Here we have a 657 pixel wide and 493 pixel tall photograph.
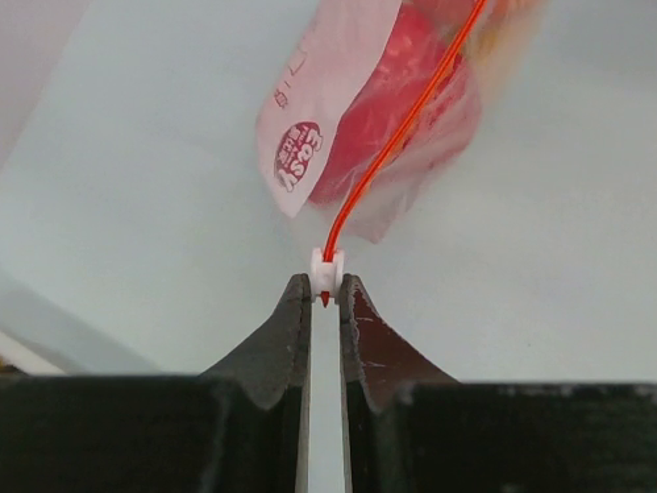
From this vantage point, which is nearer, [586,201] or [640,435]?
[640,435]

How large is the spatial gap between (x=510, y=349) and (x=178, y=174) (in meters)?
0.31

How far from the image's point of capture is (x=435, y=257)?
0.38 meters

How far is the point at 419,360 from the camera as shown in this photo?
0.295ft

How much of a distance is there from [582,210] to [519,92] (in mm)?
99

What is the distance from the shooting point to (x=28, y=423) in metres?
0.03

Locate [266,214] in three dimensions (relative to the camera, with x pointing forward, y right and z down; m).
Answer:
(0.426, -0.051, -0.027)

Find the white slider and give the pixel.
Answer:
[327,265]

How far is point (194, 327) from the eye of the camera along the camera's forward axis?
0.43 m

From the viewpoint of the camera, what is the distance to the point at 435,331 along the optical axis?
1.226ft

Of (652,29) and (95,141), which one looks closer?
(652,29)

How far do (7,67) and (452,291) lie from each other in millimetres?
436

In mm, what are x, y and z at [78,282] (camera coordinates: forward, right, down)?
(471, -229, 33)

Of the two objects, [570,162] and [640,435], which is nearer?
[640,435]

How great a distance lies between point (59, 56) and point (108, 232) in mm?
186

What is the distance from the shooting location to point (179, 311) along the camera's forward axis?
1.432 ft

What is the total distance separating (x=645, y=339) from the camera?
335mm

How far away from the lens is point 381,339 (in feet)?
0.32
